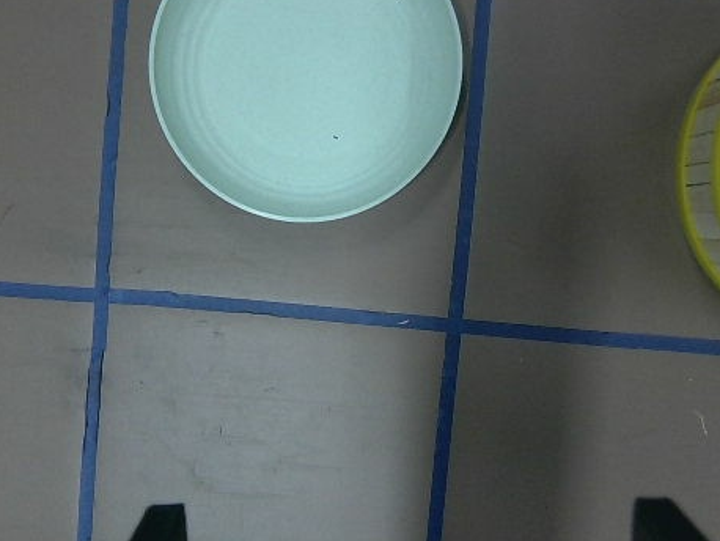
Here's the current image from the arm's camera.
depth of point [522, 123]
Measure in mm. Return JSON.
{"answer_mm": 480}
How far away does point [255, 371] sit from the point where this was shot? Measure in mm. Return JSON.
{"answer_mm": 497}
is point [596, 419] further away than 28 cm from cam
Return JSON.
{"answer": true}
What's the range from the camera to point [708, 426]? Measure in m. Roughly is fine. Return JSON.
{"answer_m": 0.49}
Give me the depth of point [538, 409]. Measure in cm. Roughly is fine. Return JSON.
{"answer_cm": 49}
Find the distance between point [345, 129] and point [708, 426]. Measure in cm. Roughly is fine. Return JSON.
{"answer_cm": 31}
